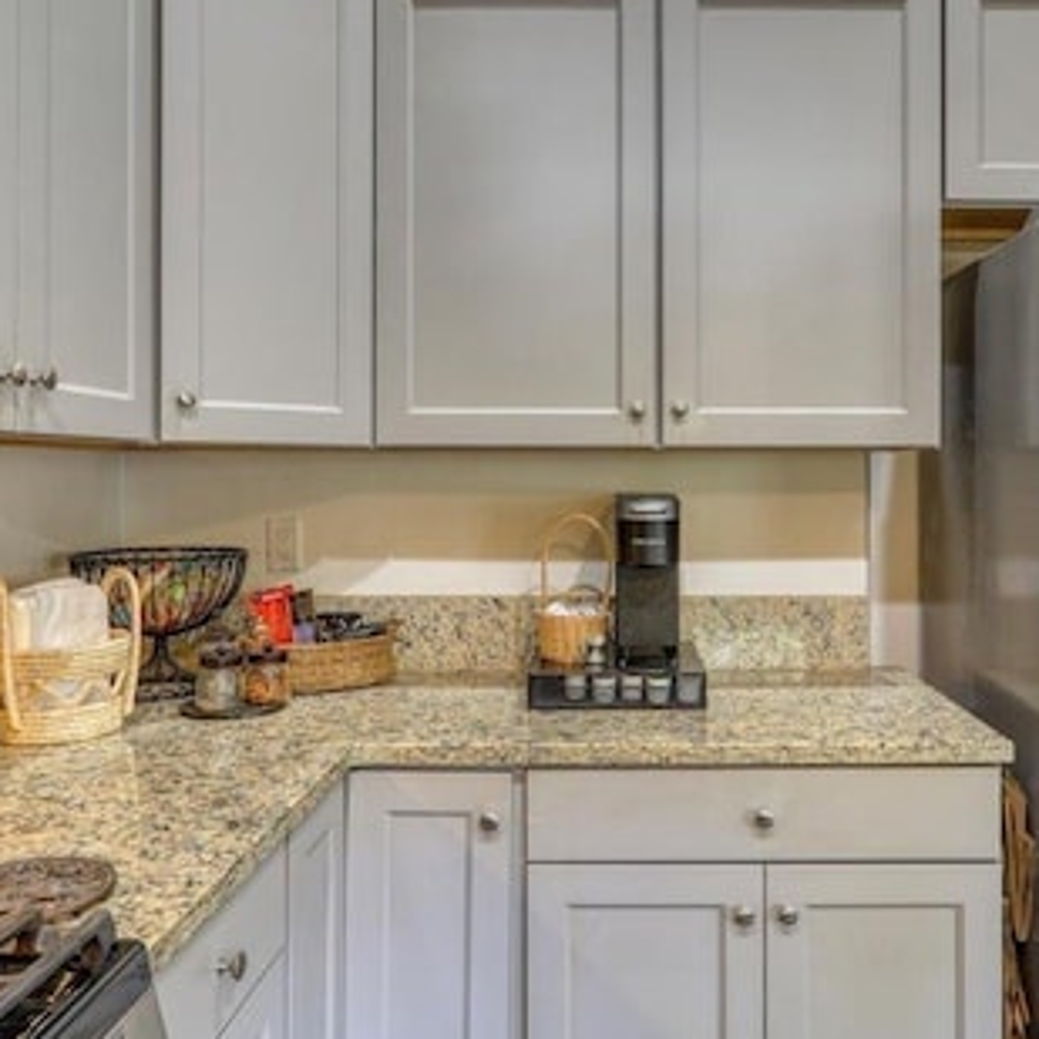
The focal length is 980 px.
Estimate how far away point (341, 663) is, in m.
1.929
